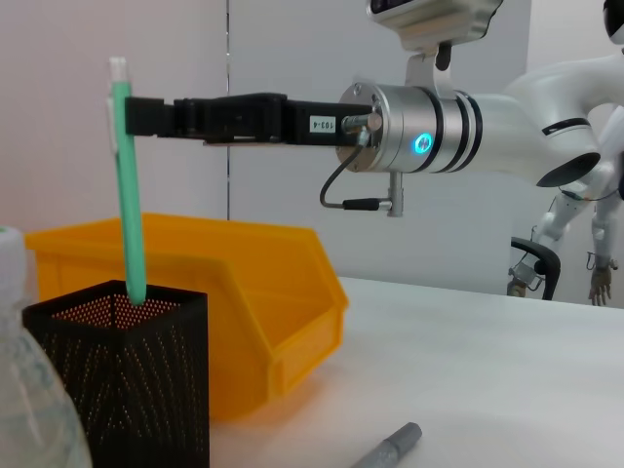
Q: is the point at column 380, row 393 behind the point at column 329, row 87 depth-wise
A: No.
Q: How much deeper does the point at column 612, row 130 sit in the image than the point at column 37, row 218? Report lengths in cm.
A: 107.8 cm.
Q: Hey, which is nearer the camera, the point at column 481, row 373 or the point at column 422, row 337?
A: The point at column 481, row 373.
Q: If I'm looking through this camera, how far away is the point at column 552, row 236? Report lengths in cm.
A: 173.6 cm.
